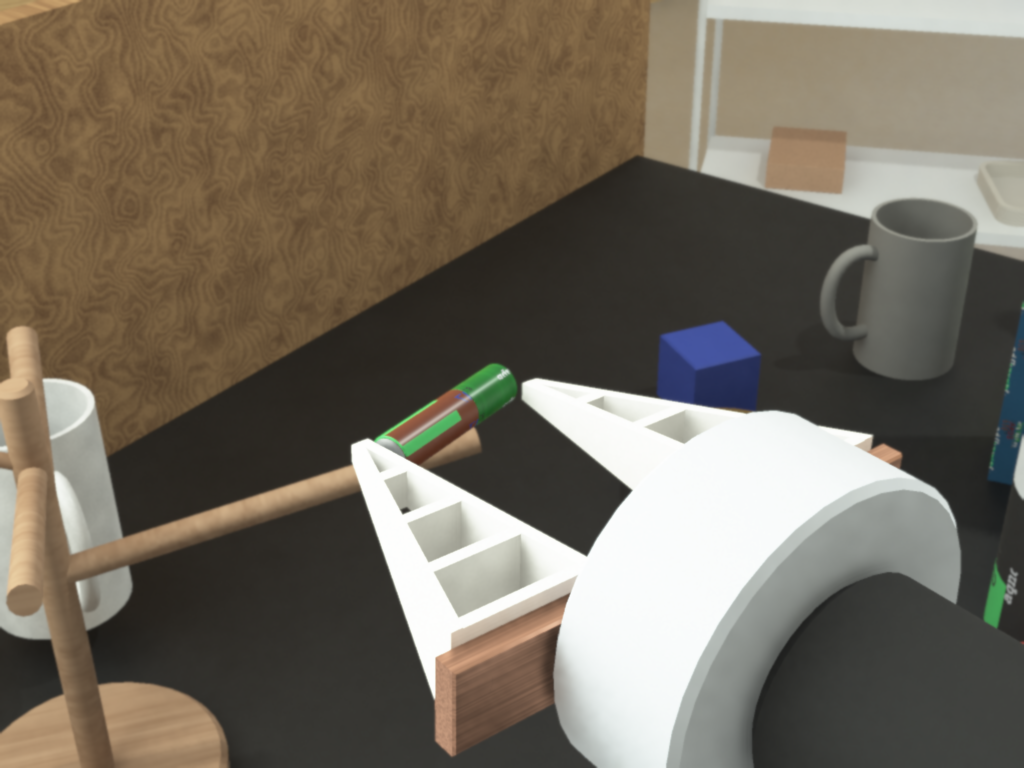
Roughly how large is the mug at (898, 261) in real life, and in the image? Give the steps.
Actual span ≈ 12.4 cm
Opposite edges: (879, 373), (910, 198)
Span in pixels = √((910 - 879)² + (373 - 198)²) = 178 px
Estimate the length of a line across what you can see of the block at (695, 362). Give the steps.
Actual span ≈ 6.6 cm
Opposite edges: (659, 359), (759, 368)
Span in pixels = √((759 - 659)² + (368 - 359)²) = 100 px
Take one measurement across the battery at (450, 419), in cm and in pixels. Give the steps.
Actual span ≈ 1.0 cm
Opposite edges: (437, 399), (461, 435)
Span in pixels = √((461 - 437)² + (435 - 399)²) = 43 px
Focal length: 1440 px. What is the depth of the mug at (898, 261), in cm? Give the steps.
Distance from the camera = focal length × actual span / span in pixels = 1440 × 12.4 / 178 = 100.3 cm
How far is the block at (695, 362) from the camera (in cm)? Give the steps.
Distance from the camera = focal length × actual span / span in pixels = 1440 × 6.6 / 100 = 95.0 cm
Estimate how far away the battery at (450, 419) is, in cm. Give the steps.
Distance from the camera = focal length × actual span / span in pixels = 1440 × 1.0 / 43 = 33.5 cm
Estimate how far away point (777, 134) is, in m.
2.053
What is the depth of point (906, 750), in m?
0.224
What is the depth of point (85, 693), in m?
0.646
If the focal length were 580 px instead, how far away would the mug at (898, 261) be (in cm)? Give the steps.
Distance from the camera = focal length × actual span / span in pixels = 580 × 12.4 / 178 = 40.4 cm
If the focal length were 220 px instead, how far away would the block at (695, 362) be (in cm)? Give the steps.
Distance from the camera = focal length × actual span / span in pixels = 220 × 6.6 / 100 = 14.5 cm
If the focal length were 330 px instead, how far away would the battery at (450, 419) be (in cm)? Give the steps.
Distance from the camera = focal length × actual span / span in pixels = 330 × 1.0 / 43 = 7.7 cm
